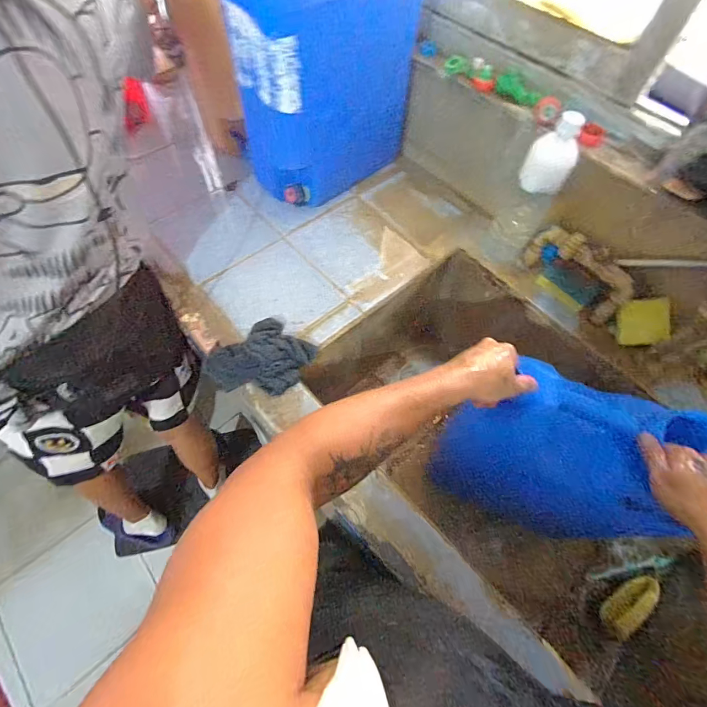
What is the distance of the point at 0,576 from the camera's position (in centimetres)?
134.4

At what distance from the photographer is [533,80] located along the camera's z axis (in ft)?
2.295

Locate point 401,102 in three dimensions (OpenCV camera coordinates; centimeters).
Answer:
(10.1, -53.3, 82.0)

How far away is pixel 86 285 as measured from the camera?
1.862ft

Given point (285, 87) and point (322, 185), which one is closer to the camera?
point (285, 87)

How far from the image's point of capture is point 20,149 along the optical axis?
429 millimetres

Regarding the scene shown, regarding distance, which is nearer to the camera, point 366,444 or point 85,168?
point 366,444

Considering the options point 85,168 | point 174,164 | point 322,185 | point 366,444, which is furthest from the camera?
point 174,164

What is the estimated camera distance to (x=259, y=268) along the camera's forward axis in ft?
2.469

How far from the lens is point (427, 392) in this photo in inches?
16.12

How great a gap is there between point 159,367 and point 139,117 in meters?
0.627

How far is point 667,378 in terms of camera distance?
27.48 inches

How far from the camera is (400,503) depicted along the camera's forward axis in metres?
0.556

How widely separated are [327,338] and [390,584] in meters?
0.383

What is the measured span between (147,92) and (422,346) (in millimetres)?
1082

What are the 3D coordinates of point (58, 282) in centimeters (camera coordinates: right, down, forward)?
(-40.5, -9.7, 52.9)

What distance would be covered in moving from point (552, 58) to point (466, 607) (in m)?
0.895

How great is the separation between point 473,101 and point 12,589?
2017 mm

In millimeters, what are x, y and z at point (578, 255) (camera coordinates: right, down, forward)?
(407, -178, 698)

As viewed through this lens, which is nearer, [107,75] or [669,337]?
[107,75]

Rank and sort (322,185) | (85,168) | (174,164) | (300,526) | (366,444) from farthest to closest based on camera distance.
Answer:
(174,164) → (322,185) → (85,168) → (366,444) → (300,526)

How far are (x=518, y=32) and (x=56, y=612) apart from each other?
2.050 m

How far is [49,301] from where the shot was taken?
20.72 inches
